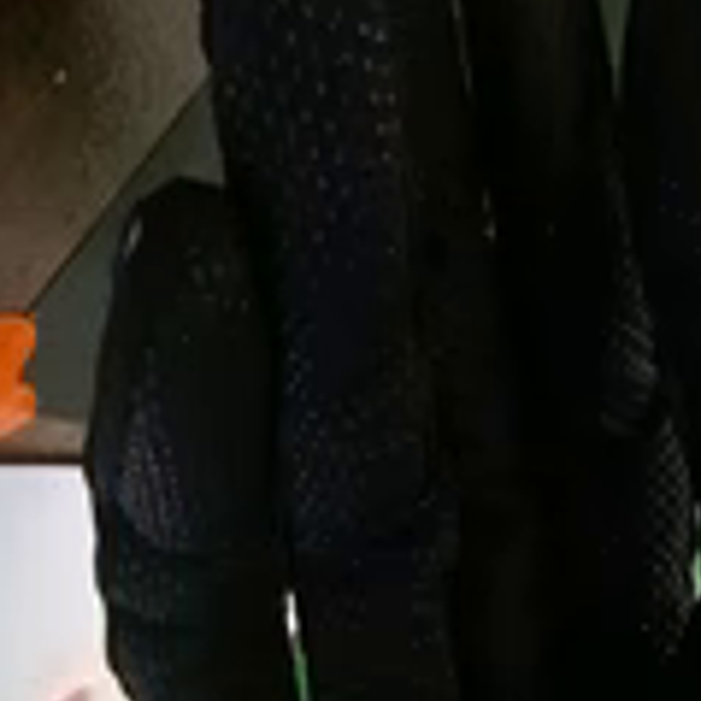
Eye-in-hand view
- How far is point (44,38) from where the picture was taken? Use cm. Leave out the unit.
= 9.5
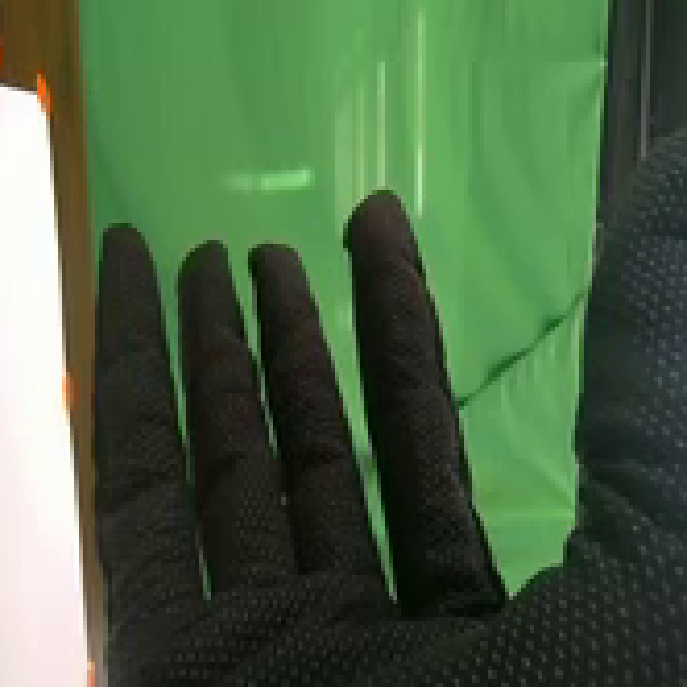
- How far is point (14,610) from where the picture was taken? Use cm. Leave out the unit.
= 30.6
